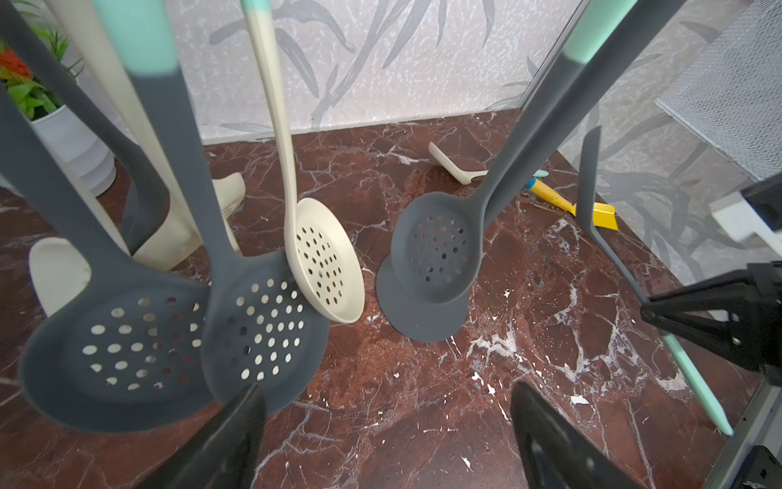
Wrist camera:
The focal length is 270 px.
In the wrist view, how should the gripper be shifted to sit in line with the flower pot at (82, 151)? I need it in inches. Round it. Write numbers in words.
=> thirteen inches to the left and one inch up
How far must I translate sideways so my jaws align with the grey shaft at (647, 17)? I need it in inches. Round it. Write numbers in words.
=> five inches to the right
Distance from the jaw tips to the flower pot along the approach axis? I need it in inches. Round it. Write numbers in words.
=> ten inches
